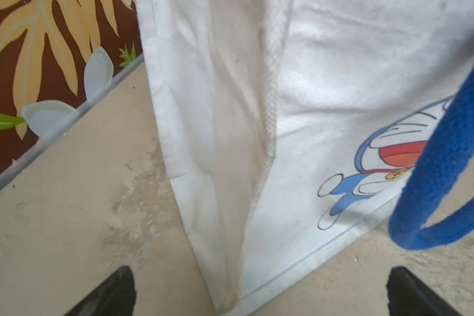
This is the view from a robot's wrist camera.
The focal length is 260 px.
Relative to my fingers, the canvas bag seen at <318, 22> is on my right.
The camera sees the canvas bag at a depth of 7 cm.
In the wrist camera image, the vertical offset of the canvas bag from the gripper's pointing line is 8 cm up.
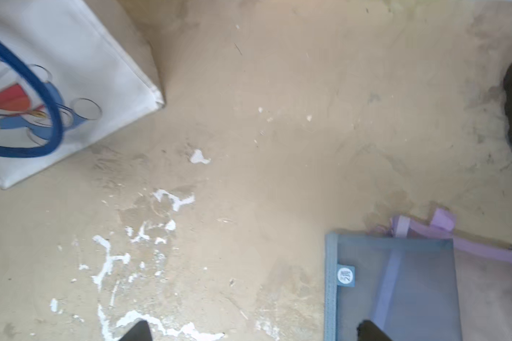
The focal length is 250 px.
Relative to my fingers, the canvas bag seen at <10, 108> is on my left.
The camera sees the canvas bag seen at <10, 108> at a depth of 32 cm.
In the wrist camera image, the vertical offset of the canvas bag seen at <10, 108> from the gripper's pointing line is 4 cm up.
